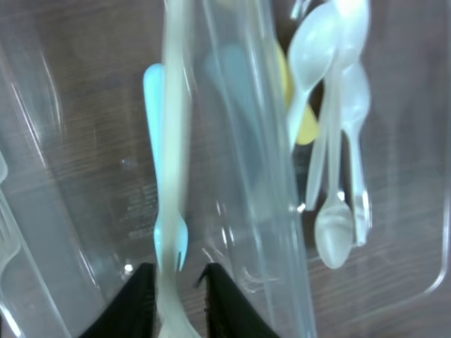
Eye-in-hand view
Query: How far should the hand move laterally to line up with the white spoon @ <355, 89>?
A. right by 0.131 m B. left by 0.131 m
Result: A
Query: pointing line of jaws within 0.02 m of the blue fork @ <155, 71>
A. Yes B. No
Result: B
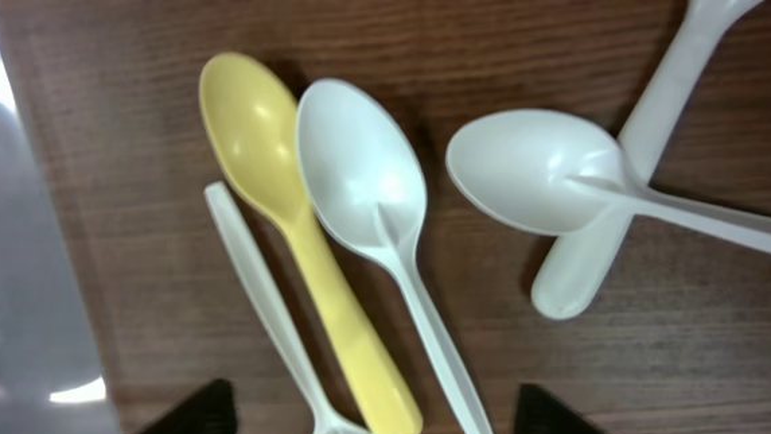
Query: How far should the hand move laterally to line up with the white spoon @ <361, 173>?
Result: left by 0.004 m
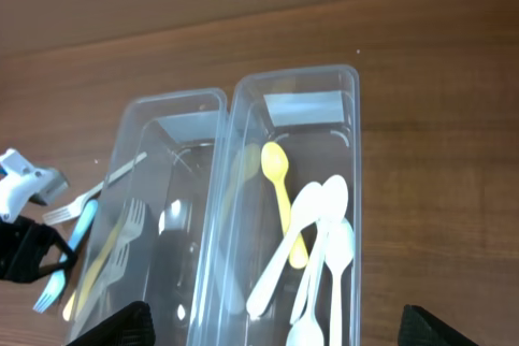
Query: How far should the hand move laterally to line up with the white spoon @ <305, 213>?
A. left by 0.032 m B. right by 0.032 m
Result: B
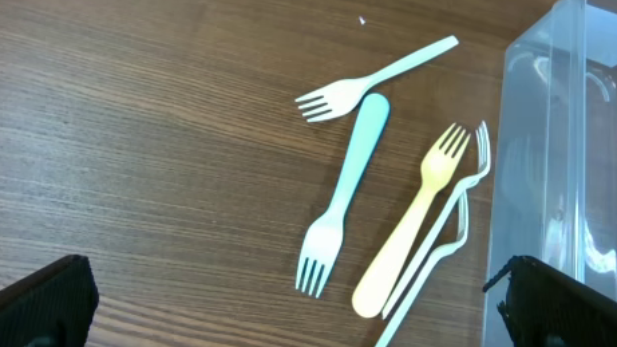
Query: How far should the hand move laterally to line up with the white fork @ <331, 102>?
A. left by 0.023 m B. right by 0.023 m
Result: B
